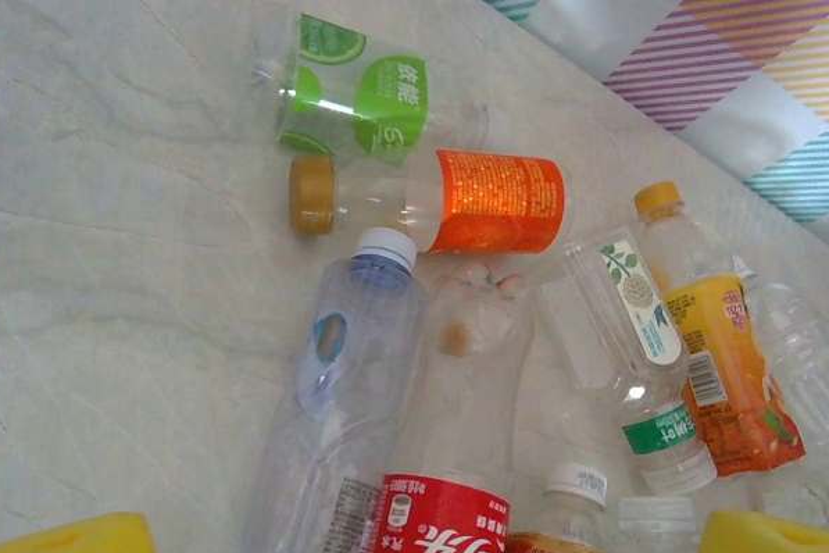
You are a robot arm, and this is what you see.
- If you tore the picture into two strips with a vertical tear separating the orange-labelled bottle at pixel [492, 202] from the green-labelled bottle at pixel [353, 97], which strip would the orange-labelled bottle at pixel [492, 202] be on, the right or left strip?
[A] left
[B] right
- [B] right
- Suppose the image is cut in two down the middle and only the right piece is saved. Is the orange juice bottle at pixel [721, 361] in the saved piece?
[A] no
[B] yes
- [B] yes
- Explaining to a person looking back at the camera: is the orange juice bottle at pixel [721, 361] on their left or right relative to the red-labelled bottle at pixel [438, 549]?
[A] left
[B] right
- [A] left
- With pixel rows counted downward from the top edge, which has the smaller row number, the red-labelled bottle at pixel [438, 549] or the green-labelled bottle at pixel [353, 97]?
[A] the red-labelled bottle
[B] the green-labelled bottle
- [B] the green-labelled bottle
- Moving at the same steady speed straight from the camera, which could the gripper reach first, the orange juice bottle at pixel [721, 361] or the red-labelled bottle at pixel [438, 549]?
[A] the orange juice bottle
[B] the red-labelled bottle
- [B] the red-labelled bottle
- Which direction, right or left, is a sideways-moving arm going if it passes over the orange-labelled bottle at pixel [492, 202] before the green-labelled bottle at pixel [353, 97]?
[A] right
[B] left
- [B] left
